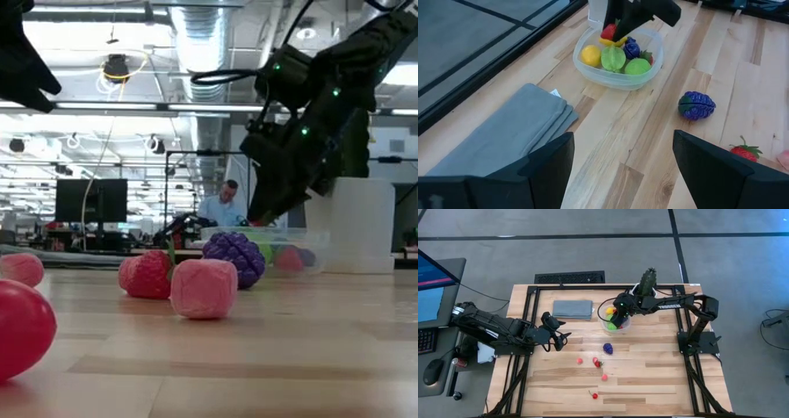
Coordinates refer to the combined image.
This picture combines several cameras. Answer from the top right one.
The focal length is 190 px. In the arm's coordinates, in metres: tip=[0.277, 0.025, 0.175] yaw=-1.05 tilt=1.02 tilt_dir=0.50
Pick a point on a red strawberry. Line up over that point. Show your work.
Red strawberry: pixel (608, 31)
Where the gripper would land: (607, 205)
Gap right in the image ≈ 0.000 m
Gap up in the image ≈ 0.279 m
Image right, in the arm's axes = (cos(yaw), sin(yaw)) = (cos(-1.05), sin(-1.05)) = (0.498, -0.867)
Image up, in the arm's axes = (-sin(yaw), cos(yaw)) = (0.867, 0.498)
Move = gap right × image right + gap up × image up = 0.000 × (0.498, -0.867) + 0.279 × (0.867, 0.498) = (0.242, 0.139) m
Goal = tip + move = (0.277, 0.025) + (0.242, 0.139) = (0.519, 0.164) m
Distance to move = √(0.242² + 0.139²) = 0.279 m
Lined up before moving (within 0.02 m)? 0.279 ≥ 0.02, so no
